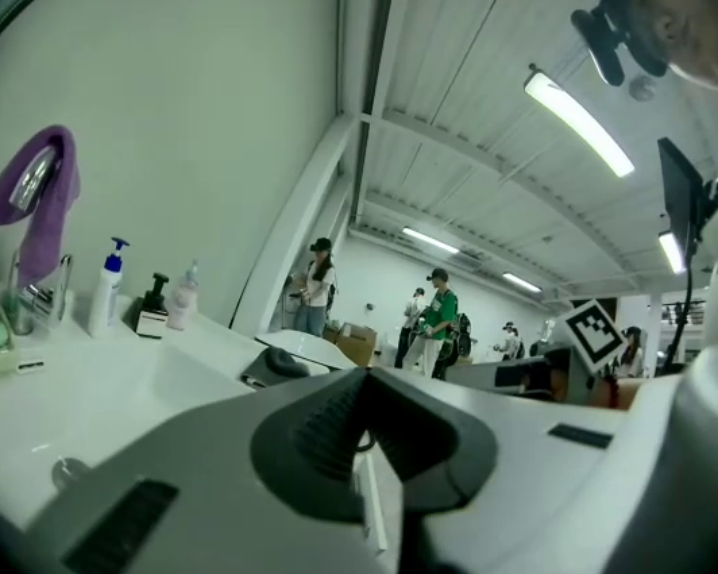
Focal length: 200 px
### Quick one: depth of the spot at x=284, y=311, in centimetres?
216 centimetres.

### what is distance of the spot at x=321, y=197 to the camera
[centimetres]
224 centimetres.

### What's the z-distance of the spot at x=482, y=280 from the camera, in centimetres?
382 centimetres.

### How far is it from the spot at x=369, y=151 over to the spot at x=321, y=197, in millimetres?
770 millimetres.

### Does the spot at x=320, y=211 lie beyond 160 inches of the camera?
No.

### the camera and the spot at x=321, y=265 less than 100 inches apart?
Yes.

